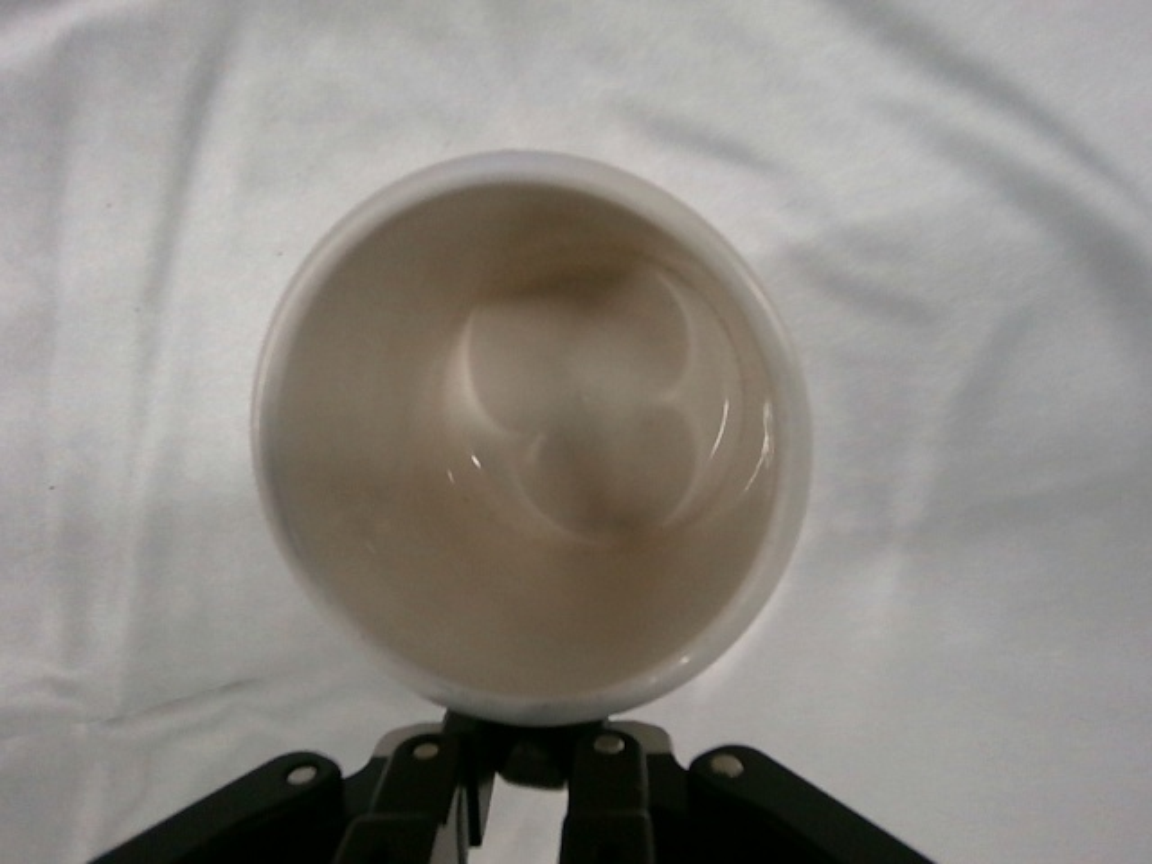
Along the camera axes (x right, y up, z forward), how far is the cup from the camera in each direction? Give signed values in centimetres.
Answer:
(-1.2, 0.0, 18.0)
